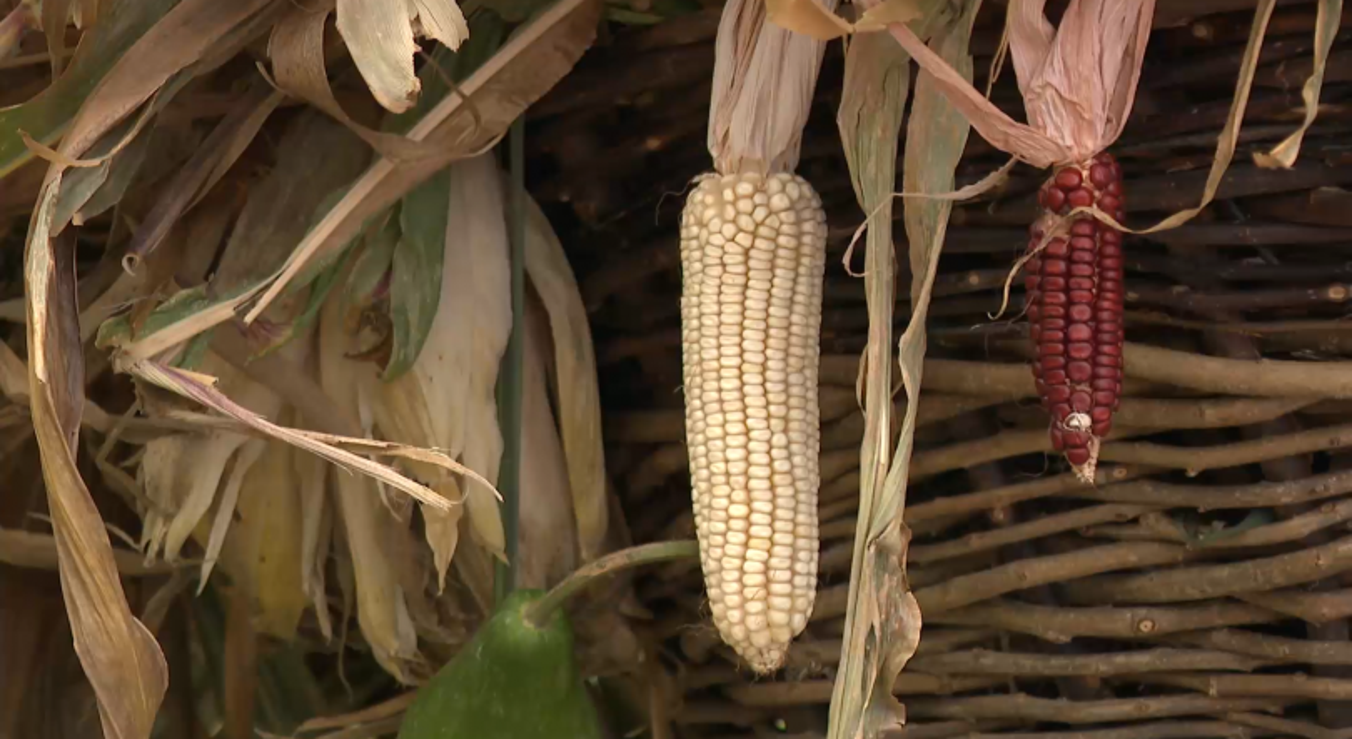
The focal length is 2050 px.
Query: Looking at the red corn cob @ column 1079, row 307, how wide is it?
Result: It measures about 33 millimetres.
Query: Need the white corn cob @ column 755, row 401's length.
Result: 189 millimetres or so.
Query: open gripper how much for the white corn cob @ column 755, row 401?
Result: Looks like 48 millimetres.
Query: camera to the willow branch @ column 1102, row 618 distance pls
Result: About 816 millimetres from the camera.
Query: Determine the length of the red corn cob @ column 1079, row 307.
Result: Probably 109 millimetres.
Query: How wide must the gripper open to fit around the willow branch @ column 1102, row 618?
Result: I'd put it at 12 millimetres.
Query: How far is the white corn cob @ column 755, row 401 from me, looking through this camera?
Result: It's roughly 773 millimetres from the lens.
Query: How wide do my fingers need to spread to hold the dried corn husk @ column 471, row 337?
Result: Best guess: 36 millimetres.
